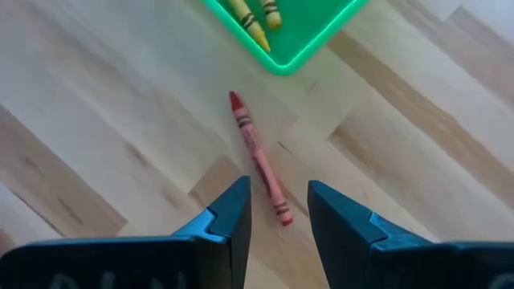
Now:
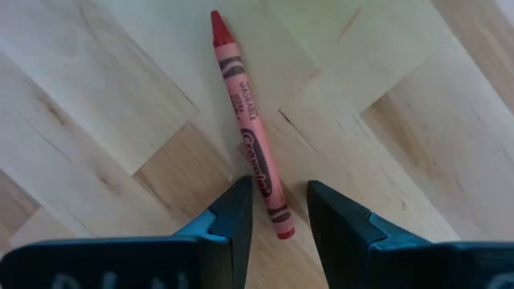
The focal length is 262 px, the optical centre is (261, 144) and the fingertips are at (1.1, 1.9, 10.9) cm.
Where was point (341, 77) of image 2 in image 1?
[311, 119]
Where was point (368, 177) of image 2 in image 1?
[338, 178]
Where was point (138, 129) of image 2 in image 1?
[191, 163]
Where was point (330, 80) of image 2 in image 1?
[305, 121]
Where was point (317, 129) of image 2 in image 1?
[301, 151]
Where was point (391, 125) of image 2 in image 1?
[347, 143]
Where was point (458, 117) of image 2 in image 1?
[387, 134]
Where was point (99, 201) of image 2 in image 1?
[165, 214]
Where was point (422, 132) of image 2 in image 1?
[367, 146]
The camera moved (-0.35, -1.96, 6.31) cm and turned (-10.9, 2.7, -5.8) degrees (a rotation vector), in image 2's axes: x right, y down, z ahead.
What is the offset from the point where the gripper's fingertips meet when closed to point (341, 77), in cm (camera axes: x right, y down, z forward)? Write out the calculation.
Match in image 1: (311, 119)
Lens distortion: small
With the camera's turn undone = (311, 119) rotated by (10.9, -2.7, 5.8) degrees = (305, 72)
Disparity in x = 305 - 341 = -36 px
Pixels from centre = 305 - 261 = 44 px
Depth = (focal length · move right - pixels from centre · move ahead) / disparity = (262 · (-0.35) - 44 · 6.31) / (-36) = (-91.7 - 277.64) / (-36) = -369.34 / (-36) = 10.3 cm
Right of the camera = (x - centre x) · depth / focal length = (341 - 261) · 10.3 / 262 = 3.1 cm
Down from the camera = (y - centre y) · depth / focal length = (77 - 144) · 10.3 / 262 = -2.6 cm
From the fingertips = (right, down, depth) - fingertips = (3.1, -2.6, 10.3) - (1.1, 1.9, 10.9) = (2.0, -4.5, -0.6) cm
Between the fingers? no
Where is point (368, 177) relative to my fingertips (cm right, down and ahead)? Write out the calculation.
Match in image 1: (338, 178)
Lens distortion: small
With the camera's turn undone = (338, 178) rotated by (10.9, -2.7, 5.8) degrees = (323, 135)
Disparity in x = 323 - 368 = -45 px
Pixels from centre = 323 - 261 = 62 px
Depth = (focal length · move right - pixels from centre · move ahead) / disparity = (262 · (-0.35) - 62 · 6.31) / (-45) = (-91.7 - 391.22) / (-45) = -482.92 / (-45) = 10.7 cm
Right of the camera = (x - centre x) · depth / focal length = (368 - 261) · 10.7 / 262 = 4.4 cm
Down from the camera = (y - centre y) · depth / focal length = (177 - 144) · 10.7 / 262 = 1.3 cm
From the fingertips = (right, down, depth) - fingertips = (4.4, 1.3, 10.7) - (1.1, 1.9, 10.9) = (3.3, -0.6, -0.2) cm
Between the fingers? maybe
